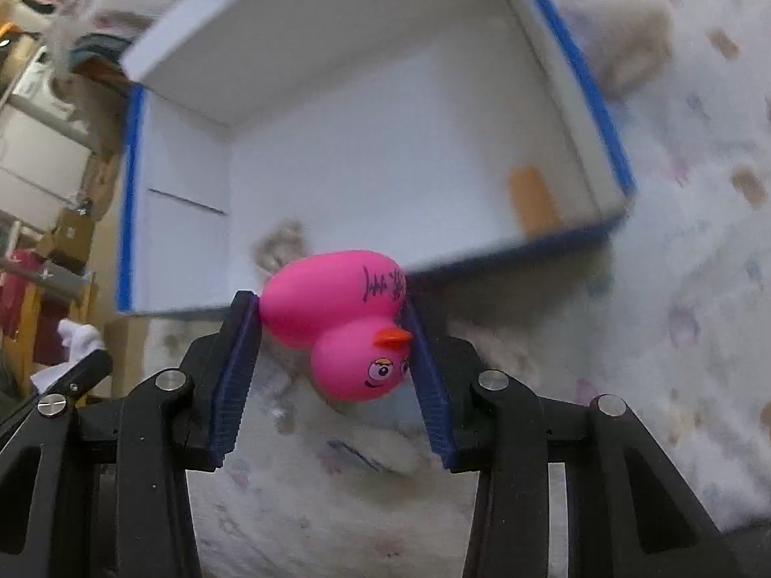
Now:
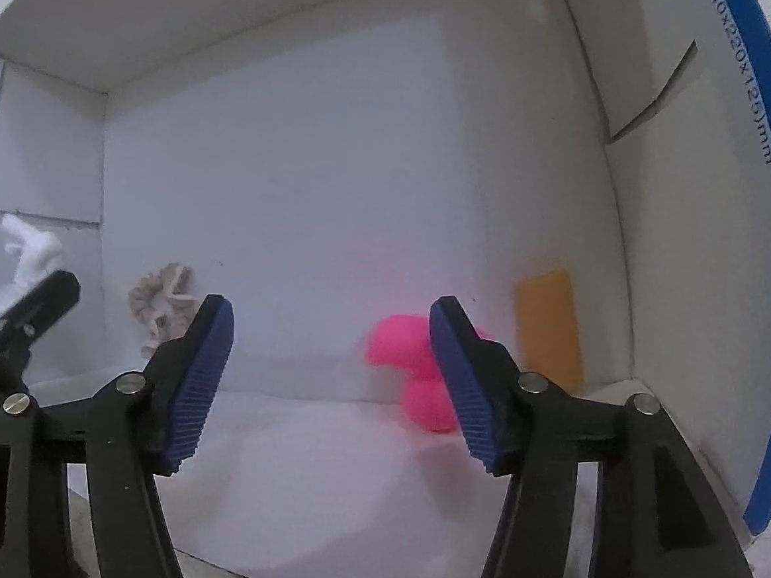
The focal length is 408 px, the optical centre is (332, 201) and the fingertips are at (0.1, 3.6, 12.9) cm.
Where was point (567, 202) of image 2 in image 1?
[530, 131]
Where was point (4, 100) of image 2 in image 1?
[158, 122]
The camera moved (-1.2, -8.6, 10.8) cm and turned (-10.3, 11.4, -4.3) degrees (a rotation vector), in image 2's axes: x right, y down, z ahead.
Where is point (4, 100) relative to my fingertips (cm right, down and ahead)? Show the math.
In image 1: (158, 122)
Lens distortion: too large to triangulate
Depth by eye ≈ 19.7 cm
Right of the camera ≈ -21.6 cm
Down from the camera ≈ -6.6 cm
Offset = (right, down, depth) − fingertips = (-21.6, -6.6, 19.7) − (0.1, 3.6, 12.9) = (-21.7, -10.2, 6.8) cm
Between the fingers? no
